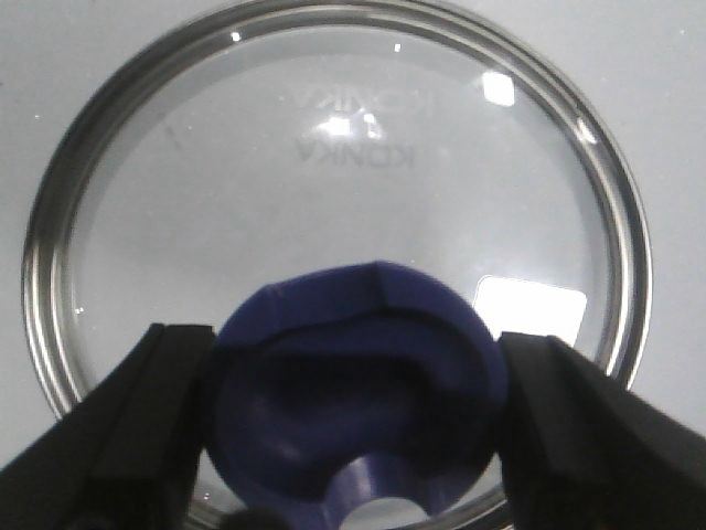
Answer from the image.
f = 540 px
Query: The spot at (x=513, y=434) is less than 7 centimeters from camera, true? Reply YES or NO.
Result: NO
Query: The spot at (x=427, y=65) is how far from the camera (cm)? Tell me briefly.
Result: The spot at (x=427, y=65) sits about 14.7 centimeters away.
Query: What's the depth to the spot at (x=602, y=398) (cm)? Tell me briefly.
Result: It's roughly 8.2 centimeters from the lens.
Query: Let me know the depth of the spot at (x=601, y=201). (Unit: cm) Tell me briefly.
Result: Roughly 15.2 centimeters from the viewpoint.
